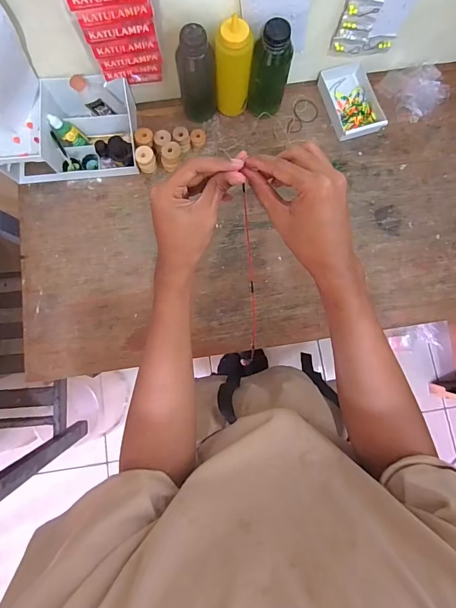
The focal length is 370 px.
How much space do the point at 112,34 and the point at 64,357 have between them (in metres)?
0.51

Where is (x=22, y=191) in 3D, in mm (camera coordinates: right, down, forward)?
(-382, -220, 668)

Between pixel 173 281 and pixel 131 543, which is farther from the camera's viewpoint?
pixel 173 281

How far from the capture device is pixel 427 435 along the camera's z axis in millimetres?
386

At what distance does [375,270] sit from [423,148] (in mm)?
262

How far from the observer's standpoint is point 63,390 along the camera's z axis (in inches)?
39.47

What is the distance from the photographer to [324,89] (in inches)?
26.19

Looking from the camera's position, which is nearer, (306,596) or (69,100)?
(306,596)

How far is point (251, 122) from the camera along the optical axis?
0.68 m

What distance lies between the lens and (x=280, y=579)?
0.864 ft

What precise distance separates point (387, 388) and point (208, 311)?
0.35 m

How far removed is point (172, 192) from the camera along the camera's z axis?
1.079 feet

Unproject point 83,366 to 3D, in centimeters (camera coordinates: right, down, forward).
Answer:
(-24.4, 9.3, 65.2)

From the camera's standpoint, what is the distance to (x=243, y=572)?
269 millimetres

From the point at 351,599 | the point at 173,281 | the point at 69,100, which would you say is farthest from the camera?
the point at 69,100

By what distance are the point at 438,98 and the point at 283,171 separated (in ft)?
1.92

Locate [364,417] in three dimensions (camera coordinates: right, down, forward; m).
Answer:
(0.130, 0.101, 0.379)

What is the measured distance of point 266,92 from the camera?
0.62 metres

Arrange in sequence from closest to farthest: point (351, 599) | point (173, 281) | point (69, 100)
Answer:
point (351, 599) < point (173, 281) < point (69, 100)

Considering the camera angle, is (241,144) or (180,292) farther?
(241,144)

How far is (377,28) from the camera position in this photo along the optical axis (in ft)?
1.76

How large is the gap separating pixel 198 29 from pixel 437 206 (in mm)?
514

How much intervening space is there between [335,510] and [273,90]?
2.029 feet
